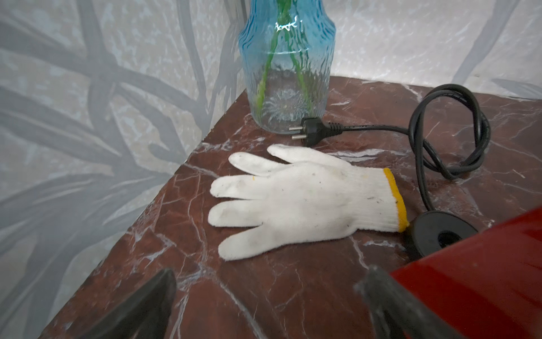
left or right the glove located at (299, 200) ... Right
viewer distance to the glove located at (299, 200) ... 8 inches
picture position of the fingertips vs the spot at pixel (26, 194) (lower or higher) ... Lower
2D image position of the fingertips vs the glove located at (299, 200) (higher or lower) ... Lower
